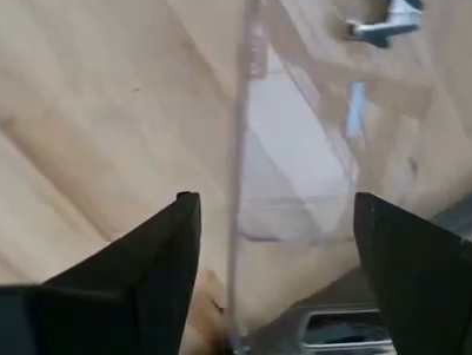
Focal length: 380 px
Horizontal alignment with the stapler remover at (401, 7) requires moving which way, left or right?
=> right
What's the approach distance from the fingertips to the stapler remover at (401, 7) in centimeters? Number only.
=> 17.1
In the wrist camera, up or down from the end effector centerline, how far is the stapler remover at (401, 7) in centimeters?
=> up 5.6
